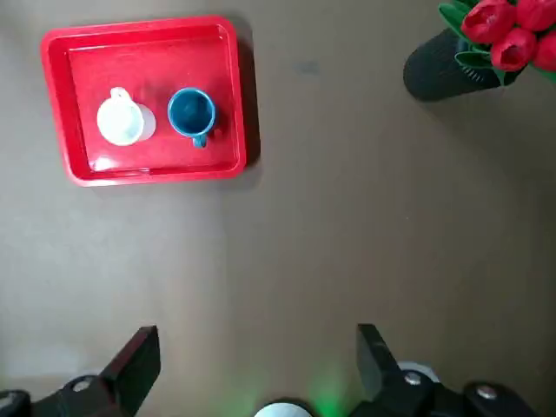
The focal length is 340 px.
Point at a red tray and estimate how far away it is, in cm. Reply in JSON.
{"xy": [155, 58], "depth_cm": 57.9}
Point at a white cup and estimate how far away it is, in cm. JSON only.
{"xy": [126, 122], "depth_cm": 55.0}
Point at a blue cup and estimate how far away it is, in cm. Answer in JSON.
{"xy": [192, 110], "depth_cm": 58.5}
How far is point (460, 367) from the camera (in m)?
0.685
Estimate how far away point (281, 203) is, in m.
0.627
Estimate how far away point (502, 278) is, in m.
0.640
